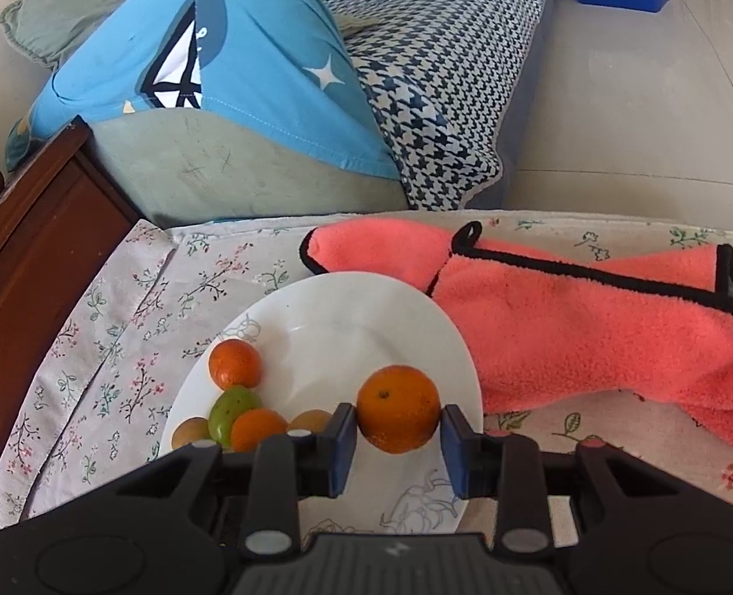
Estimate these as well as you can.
Q1. distance from camera to the pink towel at <607, 340>? [cm] A rough figure will do.
A1. Roughly 15 centimetres.

Q2. Tell me the distance from the camera to the surface at <387, 458>. [cm] A rough figure will do.
A2. About 19 centimetres from the camera.

Q3. What depth does the camera see the orange at <398, 407> at? [cm] A rough figure will do.
A3. Approximately 13 centimetres.

